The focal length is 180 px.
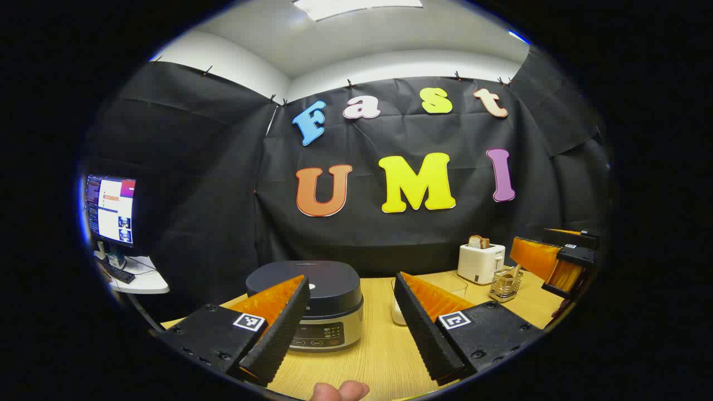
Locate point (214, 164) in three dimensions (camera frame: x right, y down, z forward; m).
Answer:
(-0.764, -0.233, 0.706)

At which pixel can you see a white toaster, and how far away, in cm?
(480,261), 48.2 cm

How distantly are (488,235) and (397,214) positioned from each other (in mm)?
441

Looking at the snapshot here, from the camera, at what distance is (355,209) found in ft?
2.574

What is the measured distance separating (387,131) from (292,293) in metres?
0.861

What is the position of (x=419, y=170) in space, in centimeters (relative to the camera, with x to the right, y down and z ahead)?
(28.0, -15.8, 72.4)

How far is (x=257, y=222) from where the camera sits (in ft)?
2.880

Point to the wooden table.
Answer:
[379, 357]

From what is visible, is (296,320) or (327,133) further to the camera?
(327,133)

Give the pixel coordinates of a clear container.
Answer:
[396,315]

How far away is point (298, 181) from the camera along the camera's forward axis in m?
0.893

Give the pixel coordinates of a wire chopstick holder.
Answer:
(506, 283)

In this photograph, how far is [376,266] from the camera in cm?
73.8

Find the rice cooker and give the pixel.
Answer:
(320, 312)

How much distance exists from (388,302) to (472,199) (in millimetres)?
573

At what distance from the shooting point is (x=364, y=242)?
0.743 metres

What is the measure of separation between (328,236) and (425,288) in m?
0.695

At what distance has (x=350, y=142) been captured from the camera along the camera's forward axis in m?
0.862

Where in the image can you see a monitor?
(110, 210)

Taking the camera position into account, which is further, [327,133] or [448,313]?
[327,133]

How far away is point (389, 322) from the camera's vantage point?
333 millimetres

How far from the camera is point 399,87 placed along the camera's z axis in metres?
0.818

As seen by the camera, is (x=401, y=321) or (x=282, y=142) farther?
(x=282, y=142)
